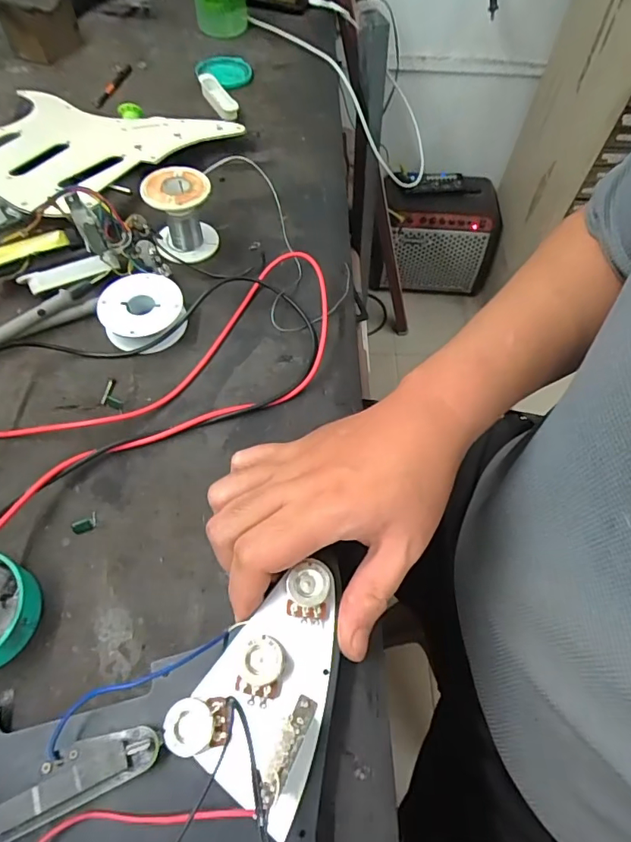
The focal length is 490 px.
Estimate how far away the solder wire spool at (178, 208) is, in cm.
40.5
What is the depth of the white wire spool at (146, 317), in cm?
37.2
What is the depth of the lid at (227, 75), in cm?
57.7
